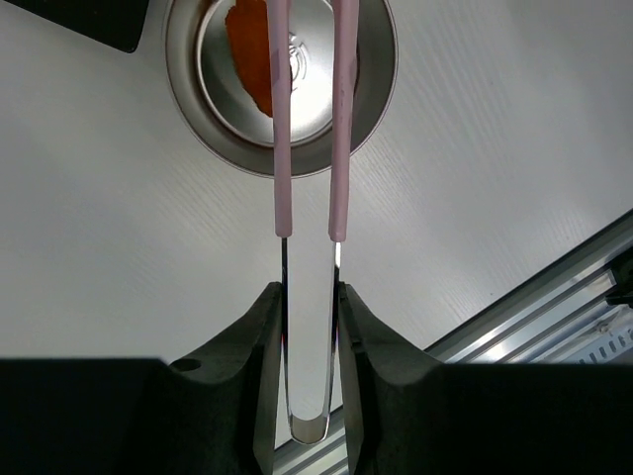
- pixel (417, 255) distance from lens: 0.316 m
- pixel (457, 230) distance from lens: 0.312 m
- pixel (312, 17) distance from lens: 0.236 m
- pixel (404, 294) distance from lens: 0.330 m
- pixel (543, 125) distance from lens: 0.287 m
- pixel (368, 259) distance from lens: 0.311 m
